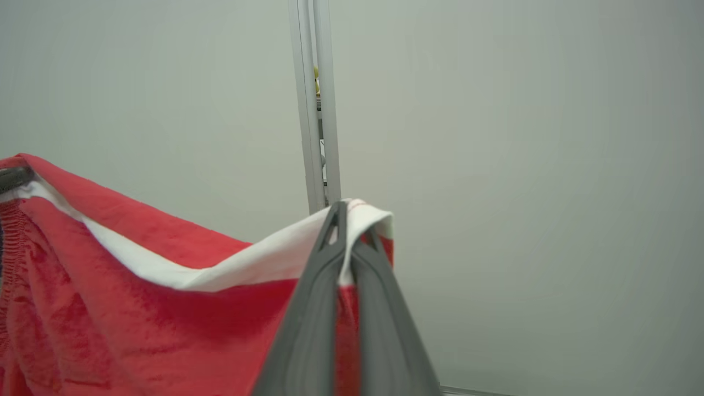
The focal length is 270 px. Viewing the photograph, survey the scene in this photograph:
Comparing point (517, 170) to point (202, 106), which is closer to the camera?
point (517, 170)

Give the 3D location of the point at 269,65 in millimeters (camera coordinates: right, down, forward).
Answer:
(-166, -266, 550)

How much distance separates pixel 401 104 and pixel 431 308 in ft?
1.51

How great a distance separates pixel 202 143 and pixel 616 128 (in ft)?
2.74

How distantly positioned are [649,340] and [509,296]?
324 millimetres

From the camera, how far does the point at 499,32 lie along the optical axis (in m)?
0.47

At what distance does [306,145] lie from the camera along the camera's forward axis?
0.59 metres

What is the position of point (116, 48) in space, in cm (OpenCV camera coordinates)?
(-53.2, -33.3, 58.9)

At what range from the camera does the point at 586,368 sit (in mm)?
592

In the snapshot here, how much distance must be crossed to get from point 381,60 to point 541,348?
72.2 centimetres

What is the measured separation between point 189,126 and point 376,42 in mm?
450

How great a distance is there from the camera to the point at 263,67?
553 mm

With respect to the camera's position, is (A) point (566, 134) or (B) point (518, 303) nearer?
(A) point (566, 134)

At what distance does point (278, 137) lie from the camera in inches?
23.10

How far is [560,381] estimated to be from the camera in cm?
61.4

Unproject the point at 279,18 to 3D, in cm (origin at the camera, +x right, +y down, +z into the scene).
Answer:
(-14.0, -34.5, 52.3)

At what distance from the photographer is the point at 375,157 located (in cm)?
56.6

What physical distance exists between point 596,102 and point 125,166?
1.03m

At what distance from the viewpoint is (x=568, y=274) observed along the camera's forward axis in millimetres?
549

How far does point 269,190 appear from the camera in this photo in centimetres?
62.4
